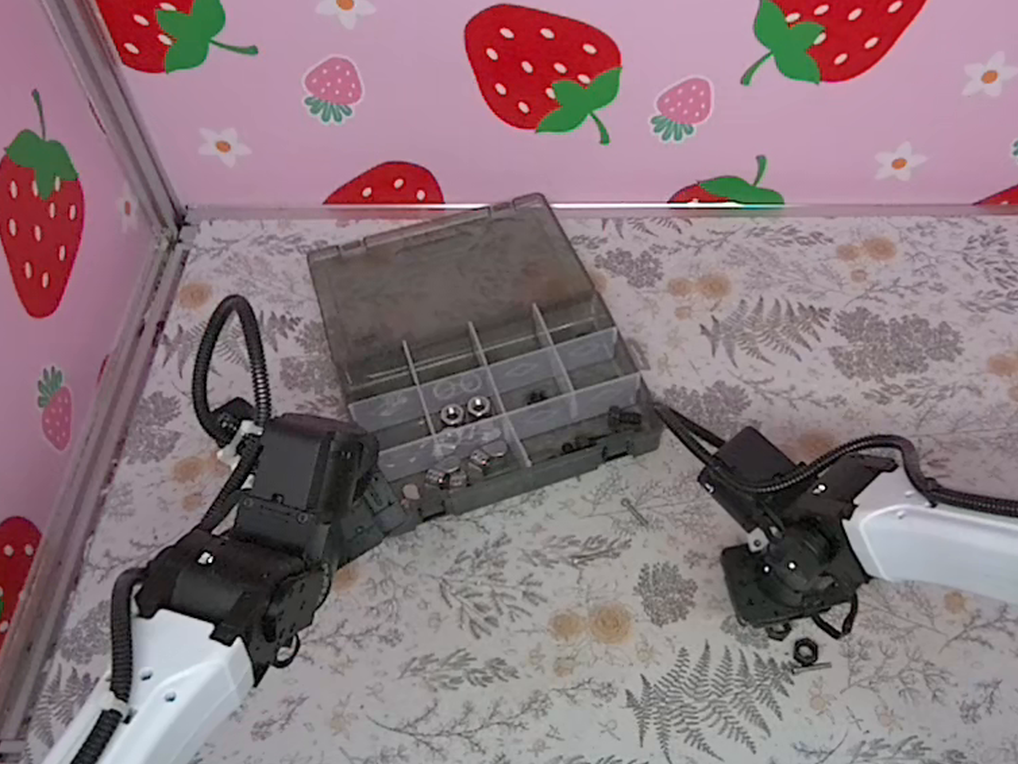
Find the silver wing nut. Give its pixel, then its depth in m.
(448, 478), 0.982 m
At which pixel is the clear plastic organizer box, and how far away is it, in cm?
(486, 359), 102.2 cm
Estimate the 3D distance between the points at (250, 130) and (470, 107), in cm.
26.8
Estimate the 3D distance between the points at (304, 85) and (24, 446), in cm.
48.5
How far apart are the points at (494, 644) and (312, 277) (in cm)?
49.0
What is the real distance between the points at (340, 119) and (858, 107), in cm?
60.8
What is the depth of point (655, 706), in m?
0.858
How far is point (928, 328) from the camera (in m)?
1.125
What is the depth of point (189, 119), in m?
1.150
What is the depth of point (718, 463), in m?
0.747
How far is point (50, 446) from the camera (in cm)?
101.2
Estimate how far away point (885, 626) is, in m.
0.901
